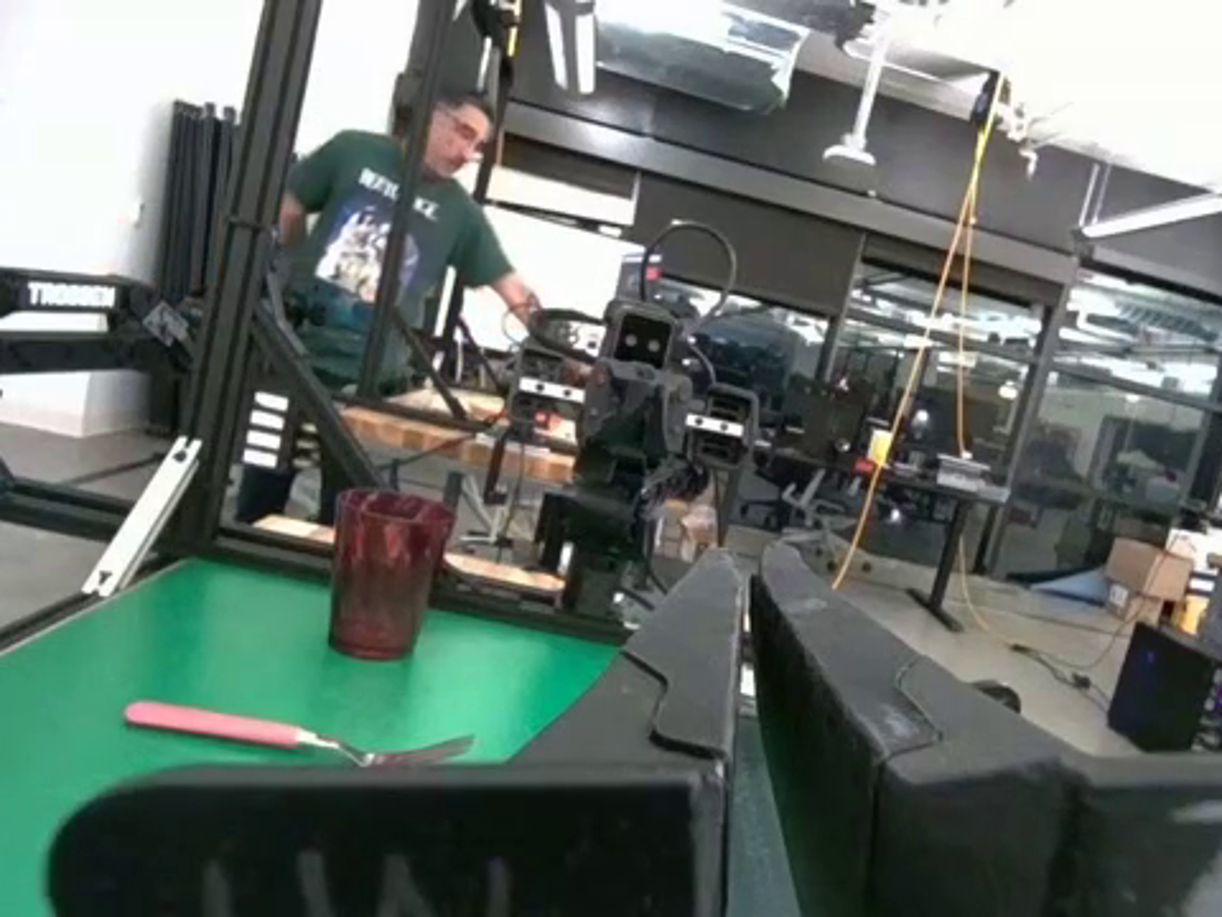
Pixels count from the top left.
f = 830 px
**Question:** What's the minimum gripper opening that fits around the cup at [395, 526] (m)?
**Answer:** About 0.070 meters.

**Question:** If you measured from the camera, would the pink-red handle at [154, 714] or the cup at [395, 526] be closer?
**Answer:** The pink-red handle.

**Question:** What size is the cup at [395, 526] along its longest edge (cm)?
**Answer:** About 12.8 centimeters.

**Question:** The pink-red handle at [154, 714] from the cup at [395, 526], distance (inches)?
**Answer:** About 7.6 inches.

